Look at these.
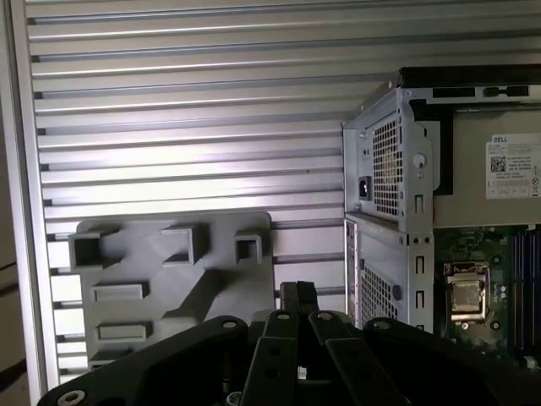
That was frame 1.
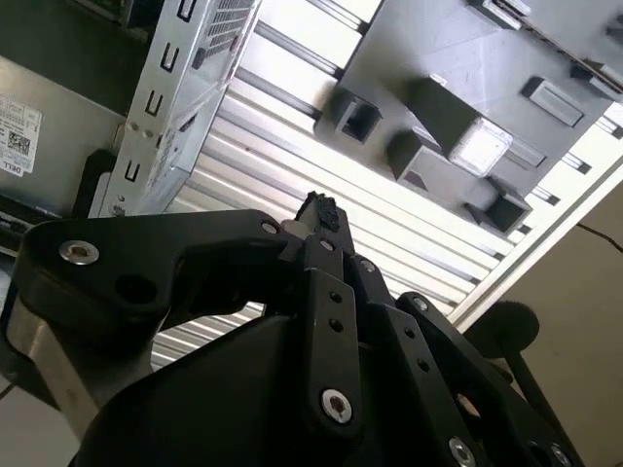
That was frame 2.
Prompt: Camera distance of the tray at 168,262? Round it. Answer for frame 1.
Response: 0.34m

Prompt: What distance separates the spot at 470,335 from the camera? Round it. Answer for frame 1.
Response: 0.37m

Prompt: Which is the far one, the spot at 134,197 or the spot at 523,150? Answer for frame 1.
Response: The spot at 134,197

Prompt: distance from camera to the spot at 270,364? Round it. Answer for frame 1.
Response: 0.09m

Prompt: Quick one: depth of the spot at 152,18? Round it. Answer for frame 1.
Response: 0.36m

